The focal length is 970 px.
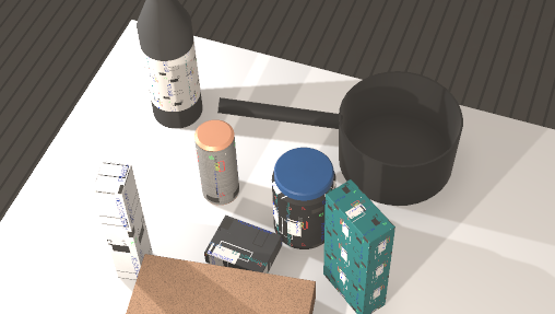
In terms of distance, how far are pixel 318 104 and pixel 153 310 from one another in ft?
1.42

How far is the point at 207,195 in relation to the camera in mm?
1357

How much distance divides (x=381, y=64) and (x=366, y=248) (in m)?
1.64

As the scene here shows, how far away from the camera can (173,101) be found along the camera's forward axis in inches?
55.24

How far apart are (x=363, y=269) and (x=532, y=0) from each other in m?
1.90

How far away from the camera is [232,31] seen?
2805mm

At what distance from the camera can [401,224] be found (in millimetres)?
1343

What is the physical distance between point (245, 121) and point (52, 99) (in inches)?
52.77

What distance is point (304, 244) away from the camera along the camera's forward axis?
130.6 cm

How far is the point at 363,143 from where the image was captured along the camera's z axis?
1.42 meters

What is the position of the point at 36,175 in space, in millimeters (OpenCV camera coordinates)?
(-352, 27, 1408)

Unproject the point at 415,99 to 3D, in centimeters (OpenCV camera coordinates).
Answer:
(20.2, -8.5, 141.9)

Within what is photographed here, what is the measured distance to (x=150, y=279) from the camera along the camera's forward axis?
1.25 metres

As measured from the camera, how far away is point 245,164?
1411 millimetres
